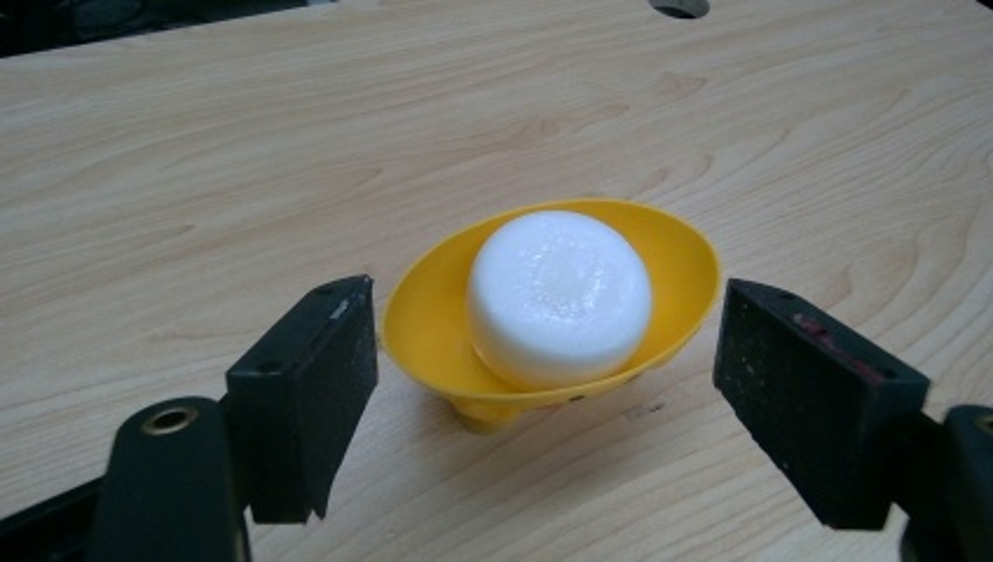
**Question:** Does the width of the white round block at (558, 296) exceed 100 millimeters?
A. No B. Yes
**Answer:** A

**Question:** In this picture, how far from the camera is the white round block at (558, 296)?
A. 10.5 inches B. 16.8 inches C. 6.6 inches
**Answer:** C

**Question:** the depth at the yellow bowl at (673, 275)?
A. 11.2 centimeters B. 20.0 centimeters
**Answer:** B

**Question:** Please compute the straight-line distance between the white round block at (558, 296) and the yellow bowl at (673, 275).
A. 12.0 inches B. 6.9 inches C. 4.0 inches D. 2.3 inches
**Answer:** D

